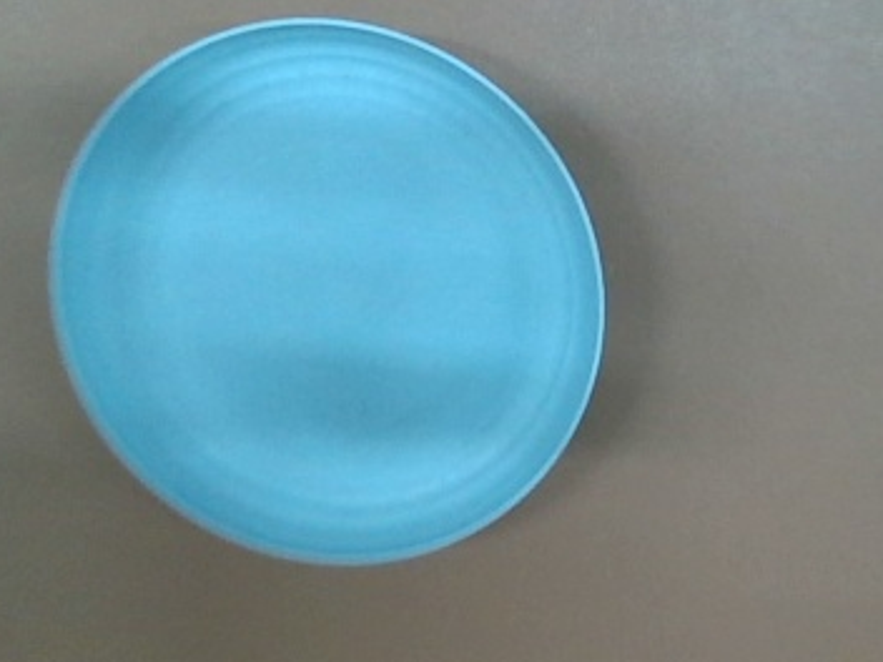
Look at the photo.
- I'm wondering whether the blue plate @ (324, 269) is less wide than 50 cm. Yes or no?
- yes
